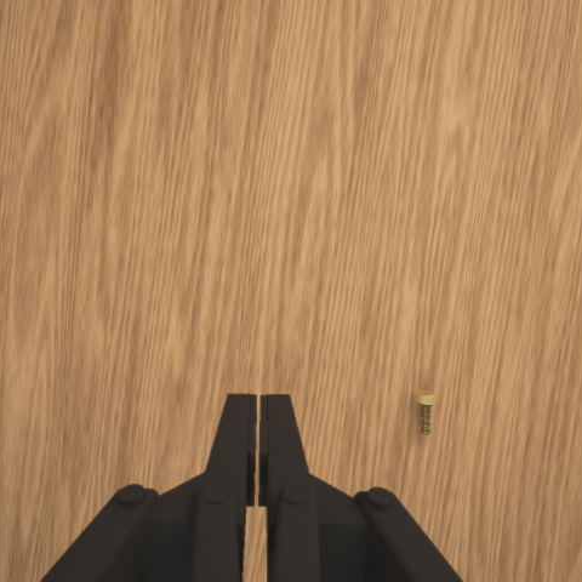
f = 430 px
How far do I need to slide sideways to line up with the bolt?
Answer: 0.085 meters right
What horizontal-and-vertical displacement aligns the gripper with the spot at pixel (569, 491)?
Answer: 0.166 meters right, then 0.095 meters down
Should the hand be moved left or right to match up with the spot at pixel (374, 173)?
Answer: right
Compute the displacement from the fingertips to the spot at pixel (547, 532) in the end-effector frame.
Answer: 0.155 meters right, then 0.117 meters down, then 0.081 meters forward
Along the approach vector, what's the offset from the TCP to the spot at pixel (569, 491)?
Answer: 0.086 meters
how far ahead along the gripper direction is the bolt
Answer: 0.088 meters
